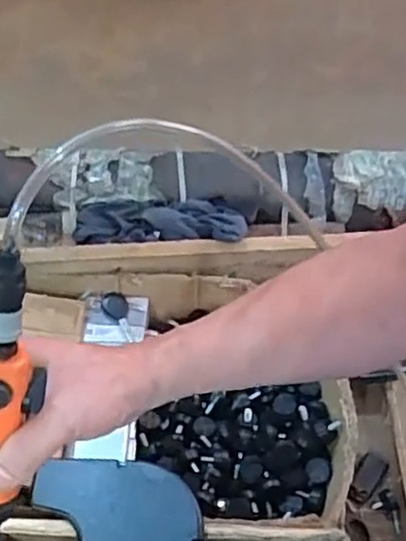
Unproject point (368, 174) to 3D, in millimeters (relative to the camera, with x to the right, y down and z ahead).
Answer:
(226, -130, 957)

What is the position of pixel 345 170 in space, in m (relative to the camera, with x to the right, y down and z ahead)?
(0.195, -0.136, 0.958)

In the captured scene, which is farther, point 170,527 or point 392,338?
point 170,527

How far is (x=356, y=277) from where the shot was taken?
0.49 meters

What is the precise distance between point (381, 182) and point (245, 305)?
533mm

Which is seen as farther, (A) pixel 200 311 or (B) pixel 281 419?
(A) pixel 200 311

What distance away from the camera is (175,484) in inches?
24.38

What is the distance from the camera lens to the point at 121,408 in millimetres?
438

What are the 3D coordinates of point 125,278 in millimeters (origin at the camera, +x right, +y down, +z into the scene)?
(-102, 11, 867)

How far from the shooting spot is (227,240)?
860 millimetres

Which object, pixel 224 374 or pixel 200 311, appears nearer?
pixel 224 374

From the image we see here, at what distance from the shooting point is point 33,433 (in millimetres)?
413

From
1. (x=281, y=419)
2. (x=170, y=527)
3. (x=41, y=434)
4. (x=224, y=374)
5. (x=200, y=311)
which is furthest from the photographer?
(x=200, y=311)

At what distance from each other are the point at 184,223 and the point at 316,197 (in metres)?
0.20

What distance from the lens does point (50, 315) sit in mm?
820

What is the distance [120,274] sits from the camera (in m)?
0.86

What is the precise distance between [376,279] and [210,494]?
36.1cm

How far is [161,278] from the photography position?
0.87 m

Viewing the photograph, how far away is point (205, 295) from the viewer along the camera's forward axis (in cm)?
88.2

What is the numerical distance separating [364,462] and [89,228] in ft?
1.59

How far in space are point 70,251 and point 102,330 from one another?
4.26 inches

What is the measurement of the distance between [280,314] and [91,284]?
431 millimetres

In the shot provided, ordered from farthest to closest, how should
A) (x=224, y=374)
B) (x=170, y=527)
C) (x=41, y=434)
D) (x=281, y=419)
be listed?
(x=281, y=419) > (x=170, y=527) > (x=224, y=374) > (x=41, y=434)
